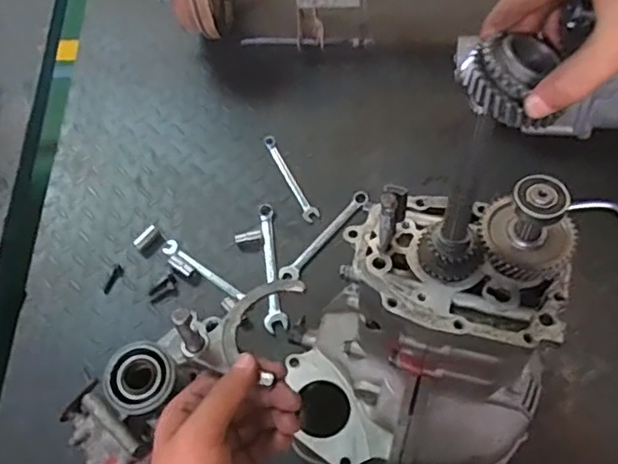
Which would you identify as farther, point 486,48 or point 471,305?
point 471,305

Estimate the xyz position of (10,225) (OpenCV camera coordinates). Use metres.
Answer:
(-0.439, -0.009, 0.876)

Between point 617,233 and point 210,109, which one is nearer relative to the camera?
point 617,233

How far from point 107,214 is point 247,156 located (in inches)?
9.02

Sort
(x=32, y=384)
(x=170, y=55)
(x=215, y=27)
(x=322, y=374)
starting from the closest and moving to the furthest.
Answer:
(x=322, y=374) < (x=32, y=384) < (x=215, y=27) < (x=170, y=55)

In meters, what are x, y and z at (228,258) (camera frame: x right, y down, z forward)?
(-0.116, 0.038, 0.852)

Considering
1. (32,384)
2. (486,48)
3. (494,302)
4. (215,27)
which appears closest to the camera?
(486,48)

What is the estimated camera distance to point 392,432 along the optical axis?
0.620 meters

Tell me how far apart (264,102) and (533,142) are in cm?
41.9

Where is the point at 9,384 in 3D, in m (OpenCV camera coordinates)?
(-0.391, 0.199, 0.775)

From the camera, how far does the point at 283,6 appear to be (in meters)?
1.011

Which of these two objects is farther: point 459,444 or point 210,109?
point 210,109

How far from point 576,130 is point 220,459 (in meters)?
0.733

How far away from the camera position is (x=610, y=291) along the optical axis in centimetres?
80.7

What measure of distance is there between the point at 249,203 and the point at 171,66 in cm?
29.9

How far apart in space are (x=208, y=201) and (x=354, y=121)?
10.28 inches

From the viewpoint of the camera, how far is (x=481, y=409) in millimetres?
605

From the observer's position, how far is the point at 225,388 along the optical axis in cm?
35.0

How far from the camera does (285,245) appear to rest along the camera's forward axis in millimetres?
851

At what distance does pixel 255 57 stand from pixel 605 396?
72.1cm

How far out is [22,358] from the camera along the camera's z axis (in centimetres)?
79.2

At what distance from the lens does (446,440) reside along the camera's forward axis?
59.1 centimetres

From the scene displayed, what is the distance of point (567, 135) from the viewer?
86.5 centimetres
